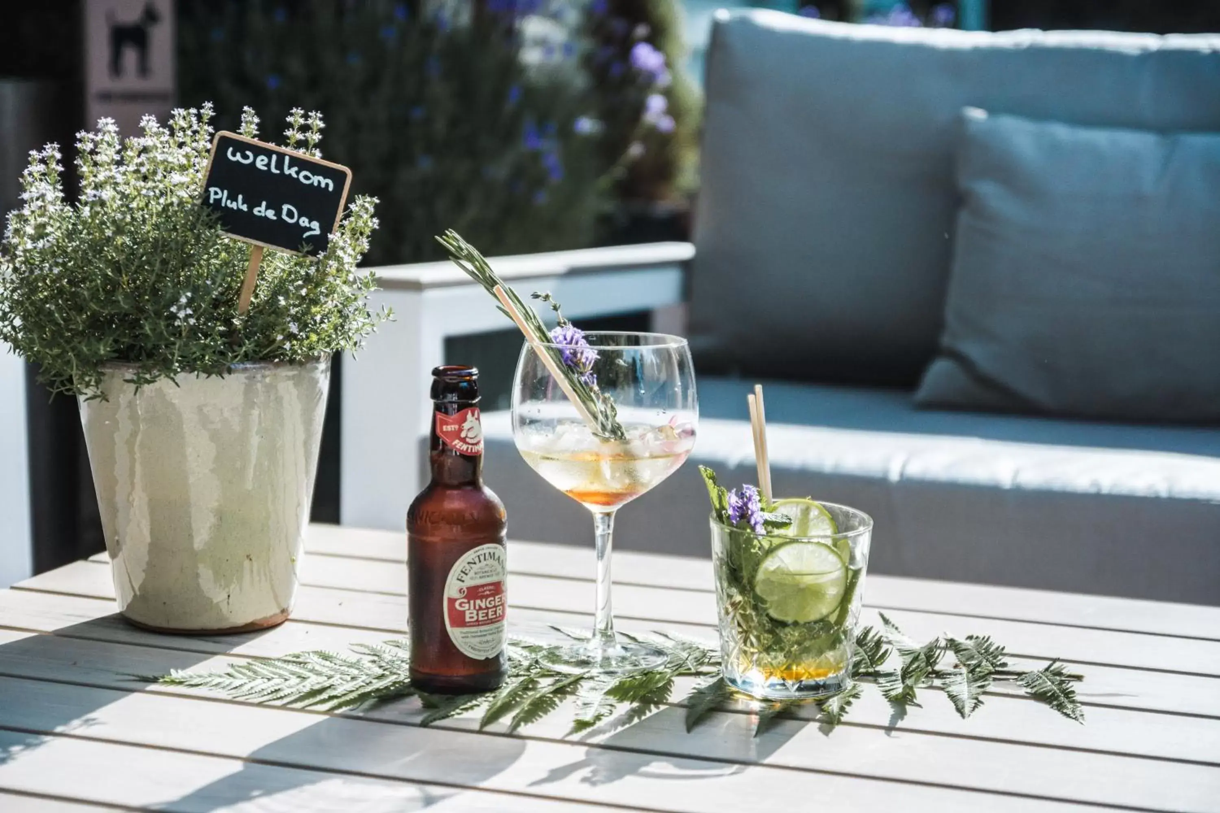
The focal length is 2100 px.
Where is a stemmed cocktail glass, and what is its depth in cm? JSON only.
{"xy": [608, 455], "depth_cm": 132.4}
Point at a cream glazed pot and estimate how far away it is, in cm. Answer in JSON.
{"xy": [208, 490], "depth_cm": 137.5}
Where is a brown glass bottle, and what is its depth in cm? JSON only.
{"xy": [455, 552], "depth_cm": 128.3}
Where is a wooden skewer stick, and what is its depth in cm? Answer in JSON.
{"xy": [547, 359], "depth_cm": 131.5}
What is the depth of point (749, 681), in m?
1.297
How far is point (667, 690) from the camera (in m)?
1.318
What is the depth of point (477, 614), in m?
1.285
